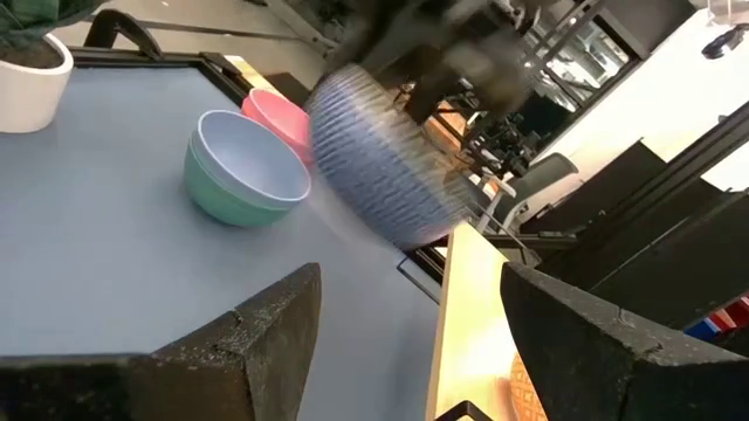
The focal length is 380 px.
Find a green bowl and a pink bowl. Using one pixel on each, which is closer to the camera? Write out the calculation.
Green bowl: at (240, 214), depth ~ 43.8 cm
Pink bowl: at (269, 109), depth ~ 58.6 cm
Compare the depths: 43.8 < 58.6
Closer: green bowl
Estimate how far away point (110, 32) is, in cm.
56.7
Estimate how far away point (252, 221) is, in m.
0.452
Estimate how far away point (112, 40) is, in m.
0.568
